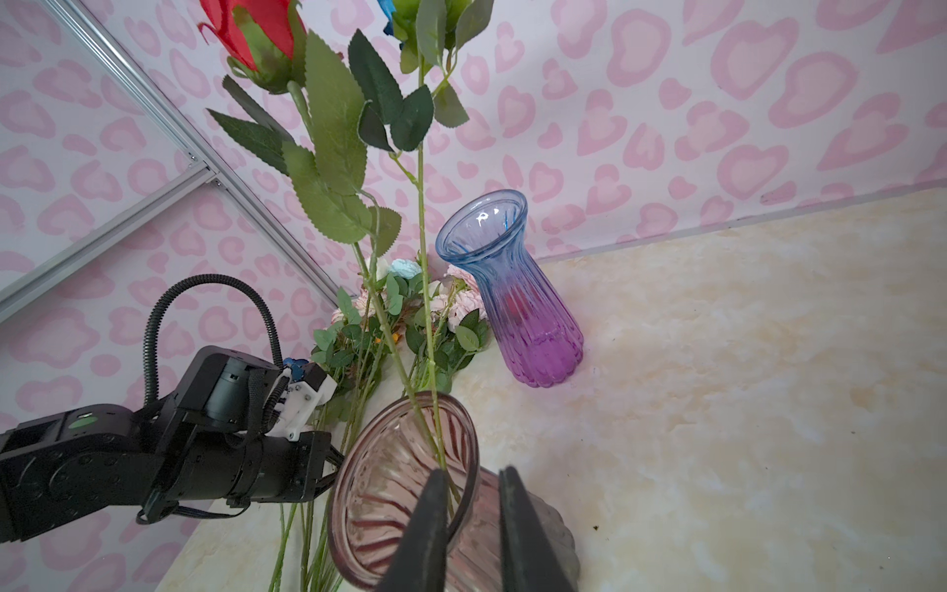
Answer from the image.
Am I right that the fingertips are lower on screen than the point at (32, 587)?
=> No.
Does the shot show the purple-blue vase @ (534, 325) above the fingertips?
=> Yes.
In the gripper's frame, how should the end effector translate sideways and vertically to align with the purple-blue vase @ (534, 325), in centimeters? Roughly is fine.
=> Aligning the claw with the purple-blue vase @ (534, 325) in the gripper frame takes 7 cm right and 10 cm down.
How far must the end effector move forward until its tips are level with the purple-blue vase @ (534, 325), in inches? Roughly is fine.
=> I'd say 10 in.
